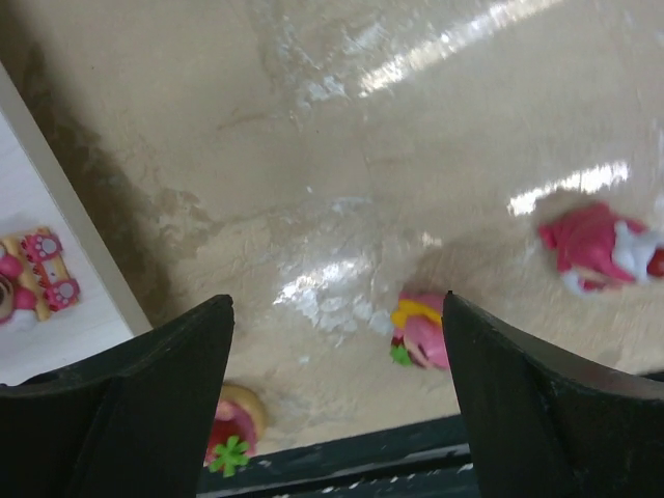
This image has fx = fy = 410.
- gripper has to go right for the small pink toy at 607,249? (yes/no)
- Yes
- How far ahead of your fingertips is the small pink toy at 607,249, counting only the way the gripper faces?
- The small pink toy at 607,249: 1.2 inches.
